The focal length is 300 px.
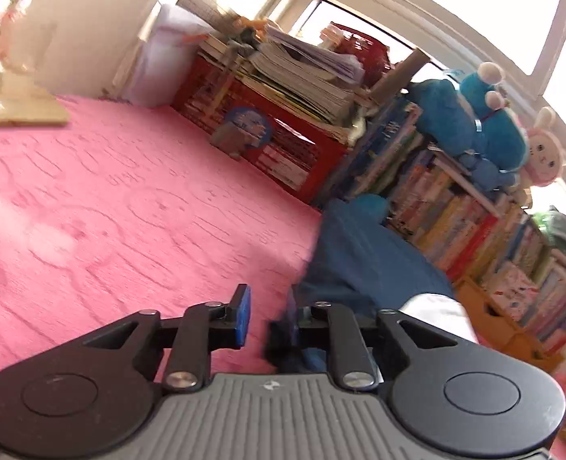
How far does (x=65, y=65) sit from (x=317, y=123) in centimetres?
40.9

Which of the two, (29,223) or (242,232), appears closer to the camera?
(29,223)

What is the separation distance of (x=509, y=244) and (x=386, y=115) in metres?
0.431

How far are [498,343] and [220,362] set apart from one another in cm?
70.3

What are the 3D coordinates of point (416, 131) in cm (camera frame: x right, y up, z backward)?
(26.9, 19.4, -53.7)

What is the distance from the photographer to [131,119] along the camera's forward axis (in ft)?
1.316

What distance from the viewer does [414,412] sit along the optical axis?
0.049 meters

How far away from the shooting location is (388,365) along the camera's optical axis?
7.7 centimetres

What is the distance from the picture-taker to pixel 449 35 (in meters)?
0.576

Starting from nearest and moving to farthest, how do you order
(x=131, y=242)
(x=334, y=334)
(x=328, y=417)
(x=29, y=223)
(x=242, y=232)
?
1. (x=328, y=417)
2. (x=334, y=334)
3. (x=29, y=223)
4. (x=131, y=242)
5. (x=242, y=232)

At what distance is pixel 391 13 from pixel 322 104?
0.461 meters

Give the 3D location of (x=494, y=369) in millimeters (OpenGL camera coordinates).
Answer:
(53, -35, -55)

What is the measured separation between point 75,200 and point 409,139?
1.827 feet

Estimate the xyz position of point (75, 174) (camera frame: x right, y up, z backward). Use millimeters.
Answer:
(-177, 46, -210)

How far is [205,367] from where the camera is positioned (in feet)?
0.213

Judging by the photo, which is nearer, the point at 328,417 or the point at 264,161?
the point at 328,417

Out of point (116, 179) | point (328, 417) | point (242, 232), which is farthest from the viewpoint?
point (242, 232)

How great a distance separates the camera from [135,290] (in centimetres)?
16.5

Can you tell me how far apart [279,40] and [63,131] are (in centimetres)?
43.1

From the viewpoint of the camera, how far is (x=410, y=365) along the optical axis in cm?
6.4

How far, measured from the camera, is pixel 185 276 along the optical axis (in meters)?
0.206

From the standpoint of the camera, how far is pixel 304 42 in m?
0.477

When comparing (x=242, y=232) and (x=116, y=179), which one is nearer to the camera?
(x=116, y=179)
